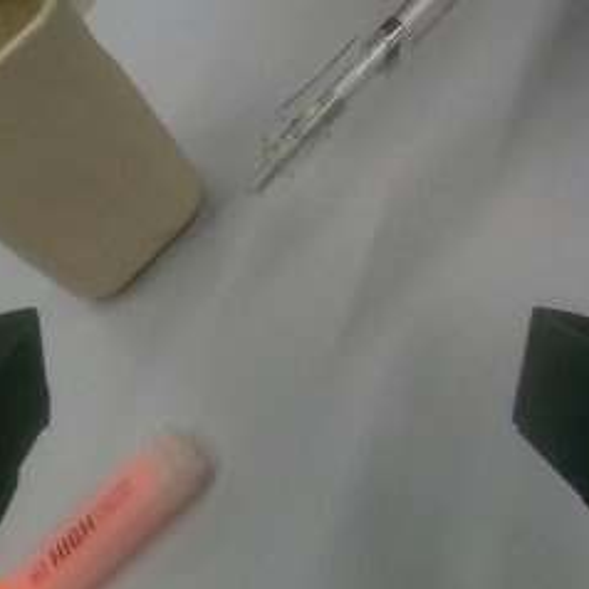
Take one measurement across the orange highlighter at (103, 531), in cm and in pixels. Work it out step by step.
True span ≈ 2.3 cm
Edges: (80, 506), (127, 557)
Span in the image = sqrt((127 - 80)^2 + (557 - 506)^2) = 69 px
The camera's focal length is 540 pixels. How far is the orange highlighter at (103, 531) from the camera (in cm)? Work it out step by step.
Depth = focal length * true span / span in the image = 540 * 2.3 / 69 = 18.0 cm
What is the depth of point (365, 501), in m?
0.16
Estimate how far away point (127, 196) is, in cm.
21.8
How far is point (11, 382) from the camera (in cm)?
8.0
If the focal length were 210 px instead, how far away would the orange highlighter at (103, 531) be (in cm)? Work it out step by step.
Depth = focal length * true span / span in the image = 210 * 2.3 / 69 = 7.0 cm
